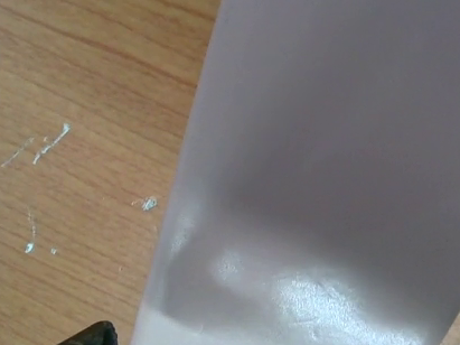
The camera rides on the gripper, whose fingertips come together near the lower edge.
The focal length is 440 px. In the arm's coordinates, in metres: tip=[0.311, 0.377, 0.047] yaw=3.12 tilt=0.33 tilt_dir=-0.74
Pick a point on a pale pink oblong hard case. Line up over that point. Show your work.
Pale pink oblong hard case: pixel (400, 74)
Going straight down, the gripper lands at: (307, 332)
Offset right in the image ≈ 0.019 m
Offset up in the image ≈ 0.055 m
Image right, in the arm's axes = (cos(yaw), sin(yaw)) = (cos(3.12), sin(3.12)) = (-1.000, 0.022)
Image up, in the arm's axes = (-sin(yaw), cos(yaw)) = (-0.022, -1.000)
Move = offset right · image right + offset up · image up = 0.019 · (-1.000, 0.022) + 0.055 · (-0.022, -1.000) = (-0.020, -0.055) m
Goal = tip + move = (0.311, 0.377) + (-0.020, -0.055) = (0.291, 0.322) m
Length of the move = √((-0.020)² + (-0.055)²) = 0.059 m
Already lined up (within 0.02 m)? 0.059 ≥ 0.02, so no
